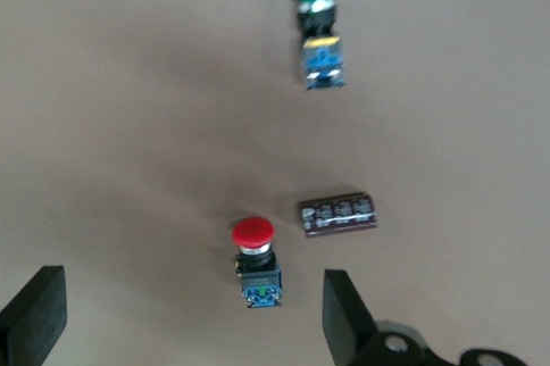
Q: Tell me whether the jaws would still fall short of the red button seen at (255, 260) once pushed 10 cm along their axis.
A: Yes.
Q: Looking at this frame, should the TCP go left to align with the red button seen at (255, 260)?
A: No.
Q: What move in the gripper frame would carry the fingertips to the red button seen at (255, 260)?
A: 3.7 cm right, 9.1 cm down, 21.7 cm forward.
